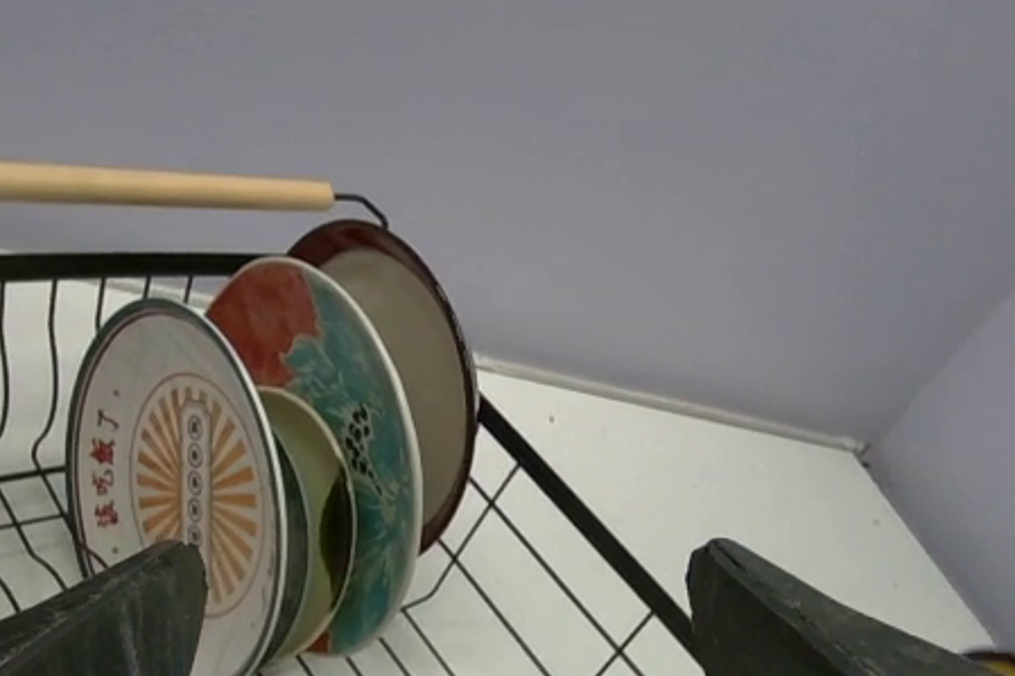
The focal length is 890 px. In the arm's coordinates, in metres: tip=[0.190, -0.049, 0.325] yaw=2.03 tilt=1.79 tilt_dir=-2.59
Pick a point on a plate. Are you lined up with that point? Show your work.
Plate: pixel (170, 439)
Where the gripper would land, going straight down: below the image
Gap right in the image ≈ -0.078 m
Gap up in the image ≈ 0.251 m
Image right, in the arm's axes = (cos(yaw), sin(yaw)) = (cos(2.03), sin(2.03)) = (-0.443, 0.896)
Image up, in the arm's axes = (-sin(yaw), cos(yaw)) = (-0.896, -0.443)
Move = gap right × image right + gap up × image up = -0.078 × (-0.443, 0.896) + 0.251 × (-0.896, -0.443) = (-0.190, -0.181) m
New position = tip + move = (0.190, -0.049) + (-0.190, -0.181) = (0.000, -0.230) m
Distance to move = √((-0.190)² + (-0.181)²) = 0.262 m
Lined up (within 0.02 m)? 0.262 ≥ 0.02, so no
